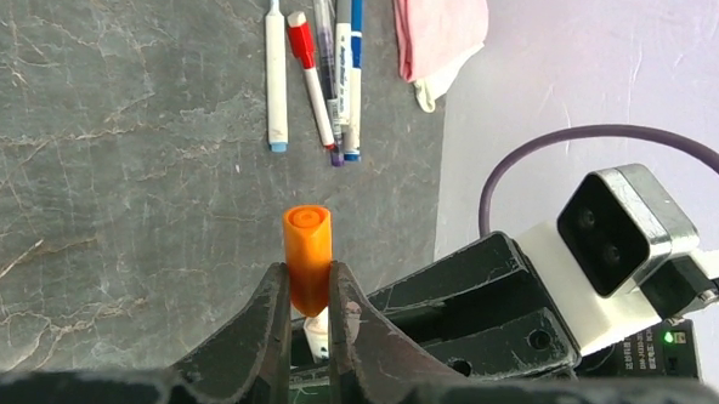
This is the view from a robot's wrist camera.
Could you tell me the width of the orange-tipped marker pen at [306, 218] (m)?
Answer:
About 0.012 m across.
What's the distance from my viewpoint to the orange-tipped marker pen at [306, 218] (m)?
Answer:
Around 0.131 m.
